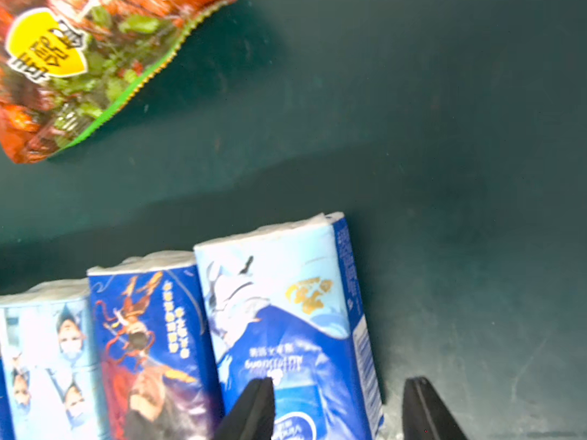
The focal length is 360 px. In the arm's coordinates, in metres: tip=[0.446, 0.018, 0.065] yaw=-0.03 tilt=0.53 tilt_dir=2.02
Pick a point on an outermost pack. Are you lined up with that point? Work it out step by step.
Outermost pack: pixel (293, 328)
Spot straight below the gripper: (343, 369)
Offset right in the picture ≈ -0.016 m
Offset up in the picture ≈ 0.012 m
Picture right, in the arm's axes = (cos(yaw), sin(yaw)) = (cos(-0.03), sin(-0.03)) = (1.000, -0.030)
Picture up, in the arm's axes = (-sin(yaw), cos(yaw)) = (0.030, 1.000)
Move = offset right · picture right + offset up · picture up = -0.016 · (1.000, -0.030) + 0.012 · (0.030, 1.000) = (-0.016, 0.012) m
New position = tip + move = (0.446, 0.018) + (-0.016, 0.012) = (0.430, 0.030) m
Length of the move = √((-0.016)² + 0.012²) = 0.02000 m
Lined up (within 0.02 m)? 0.02000 ≥ 0.02, so no
